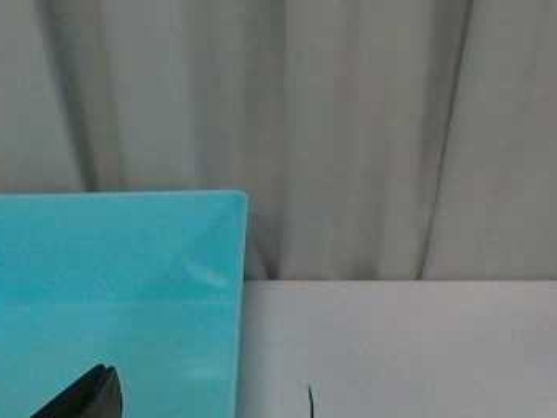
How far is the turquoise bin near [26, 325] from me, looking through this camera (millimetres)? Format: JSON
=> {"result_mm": 510}
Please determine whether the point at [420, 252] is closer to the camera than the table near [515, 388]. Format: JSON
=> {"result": false}
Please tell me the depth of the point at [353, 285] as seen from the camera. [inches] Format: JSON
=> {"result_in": 21.8}
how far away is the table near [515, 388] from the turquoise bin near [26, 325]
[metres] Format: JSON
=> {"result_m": 0.381}
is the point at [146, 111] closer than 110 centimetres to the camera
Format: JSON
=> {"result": true}
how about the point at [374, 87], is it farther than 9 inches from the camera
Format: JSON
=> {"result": true}
